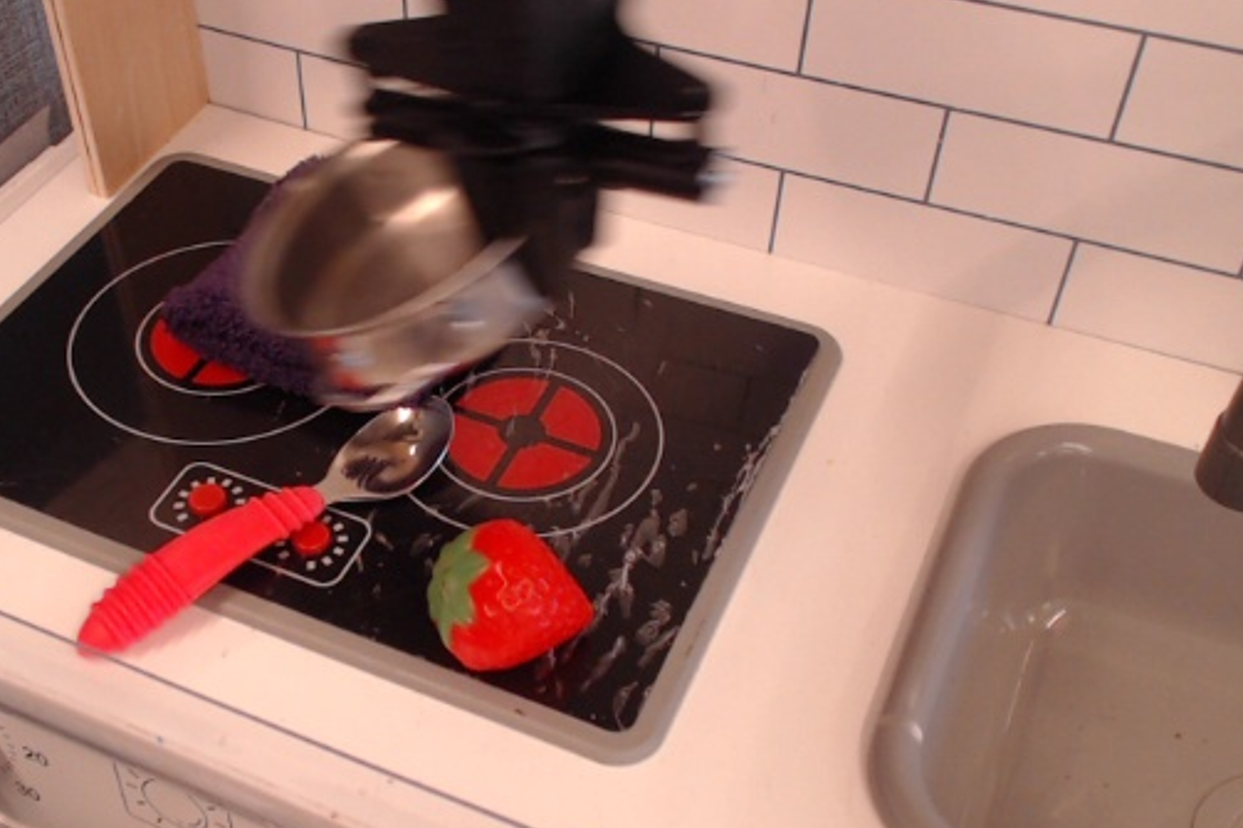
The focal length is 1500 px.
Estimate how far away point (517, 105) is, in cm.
37.1
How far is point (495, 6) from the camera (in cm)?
35.2
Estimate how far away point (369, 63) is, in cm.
39.3
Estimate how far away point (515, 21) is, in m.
0.35
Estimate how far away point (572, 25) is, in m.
0.37
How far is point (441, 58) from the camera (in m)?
0.39
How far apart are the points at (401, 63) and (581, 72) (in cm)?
4.8
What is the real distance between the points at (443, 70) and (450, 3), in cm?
2.6
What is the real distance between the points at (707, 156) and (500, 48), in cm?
5.8
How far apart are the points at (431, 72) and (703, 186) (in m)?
0.07
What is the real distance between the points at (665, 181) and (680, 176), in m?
0.005
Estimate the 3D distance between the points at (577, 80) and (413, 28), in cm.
5.2
